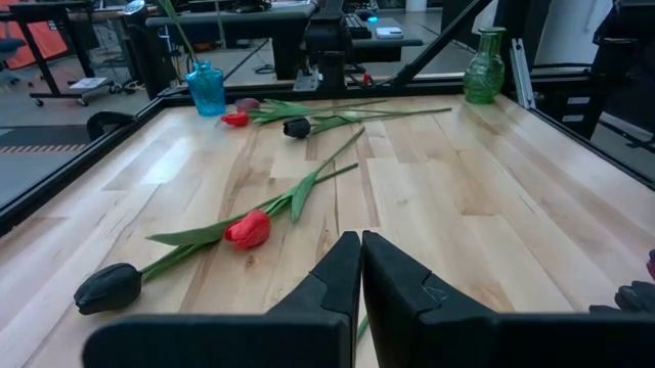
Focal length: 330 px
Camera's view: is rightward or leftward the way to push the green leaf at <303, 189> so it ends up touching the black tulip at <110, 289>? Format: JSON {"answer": "leftward"}
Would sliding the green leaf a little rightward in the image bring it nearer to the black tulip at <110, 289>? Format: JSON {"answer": "no"}
